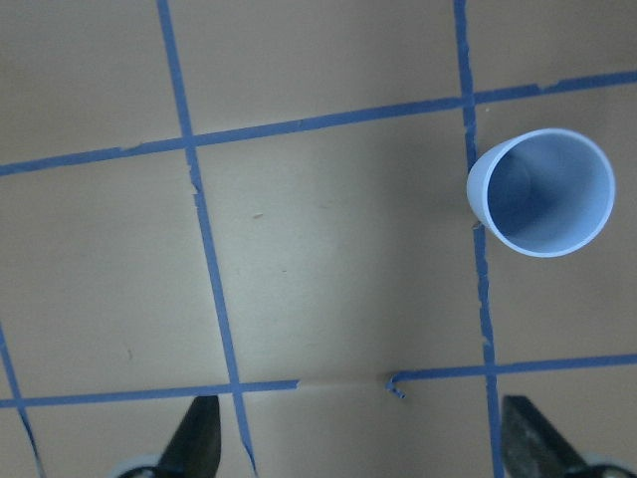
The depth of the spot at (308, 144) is 426 mm.
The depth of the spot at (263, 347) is 467 mm.
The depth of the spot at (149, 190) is 451 mm.
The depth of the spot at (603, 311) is 423 mm.
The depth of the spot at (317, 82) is 415 mm.
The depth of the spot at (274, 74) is 418 mm.
